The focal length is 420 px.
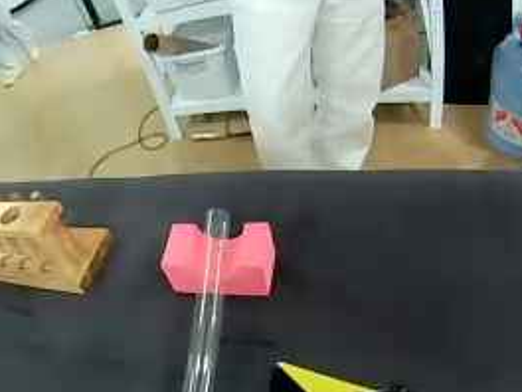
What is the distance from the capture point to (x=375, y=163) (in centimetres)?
150.3

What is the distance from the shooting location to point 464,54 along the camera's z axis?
1.493 metres

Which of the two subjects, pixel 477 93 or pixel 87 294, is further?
pixel 477 93

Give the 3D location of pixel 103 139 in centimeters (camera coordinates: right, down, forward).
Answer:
(-76.3, -28.7, 194.9)

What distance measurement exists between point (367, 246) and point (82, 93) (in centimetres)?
244.8

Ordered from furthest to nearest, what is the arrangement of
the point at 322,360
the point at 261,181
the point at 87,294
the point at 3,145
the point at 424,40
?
the point at 3,145 > the point at 424,40 > the point at 261,181 > the point at 87,294 > the point at 322,360

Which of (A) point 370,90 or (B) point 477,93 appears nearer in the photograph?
(A) point 370,90

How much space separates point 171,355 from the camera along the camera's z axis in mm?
289

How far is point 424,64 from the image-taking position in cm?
155.4

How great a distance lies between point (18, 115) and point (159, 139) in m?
1.268

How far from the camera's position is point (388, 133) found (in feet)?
5.252

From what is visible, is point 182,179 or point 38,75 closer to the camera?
point 182,179

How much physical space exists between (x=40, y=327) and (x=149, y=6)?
4.682 feet

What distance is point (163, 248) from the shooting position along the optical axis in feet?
1.210

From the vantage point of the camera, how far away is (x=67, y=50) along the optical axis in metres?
3.087

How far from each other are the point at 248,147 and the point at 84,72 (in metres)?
1.628

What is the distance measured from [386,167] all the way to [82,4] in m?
2.991

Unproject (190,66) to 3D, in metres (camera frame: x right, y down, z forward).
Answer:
(-0.257, -0.514, 1.590)

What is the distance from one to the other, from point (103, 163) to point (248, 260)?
167.4cm

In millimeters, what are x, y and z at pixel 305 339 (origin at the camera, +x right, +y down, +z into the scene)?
(36, 100, 287)

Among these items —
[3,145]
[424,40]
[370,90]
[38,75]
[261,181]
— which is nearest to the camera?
[261,181]

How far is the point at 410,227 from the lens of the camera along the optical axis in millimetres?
346

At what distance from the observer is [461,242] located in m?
0.325
